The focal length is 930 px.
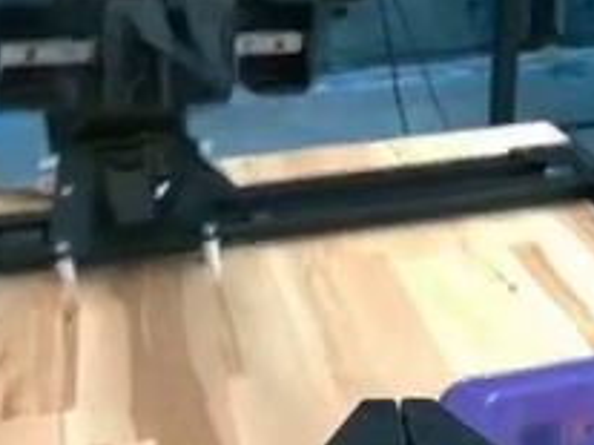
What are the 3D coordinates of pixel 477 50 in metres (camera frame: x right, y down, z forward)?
(0.728, -0.686, 3.761)

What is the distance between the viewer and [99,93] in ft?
1.67

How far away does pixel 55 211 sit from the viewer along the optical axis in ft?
2.33

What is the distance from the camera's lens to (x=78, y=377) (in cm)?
56.5

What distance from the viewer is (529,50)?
367.2cm

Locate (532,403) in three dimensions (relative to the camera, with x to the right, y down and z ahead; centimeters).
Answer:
(11.0, 8.5, 42.7)

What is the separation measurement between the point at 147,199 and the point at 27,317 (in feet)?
0.41

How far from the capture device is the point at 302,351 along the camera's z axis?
1.891ft

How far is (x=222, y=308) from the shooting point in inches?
24.71

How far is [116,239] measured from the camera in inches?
27.01

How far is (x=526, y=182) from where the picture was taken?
754 millimetres

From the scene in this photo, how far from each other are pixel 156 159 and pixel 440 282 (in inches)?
8.88

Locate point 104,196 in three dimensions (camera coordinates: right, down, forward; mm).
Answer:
(-144, -18, 705)

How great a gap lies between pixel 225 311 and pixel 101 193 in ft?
0.49

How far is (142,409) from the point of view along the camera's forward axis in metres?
0.53
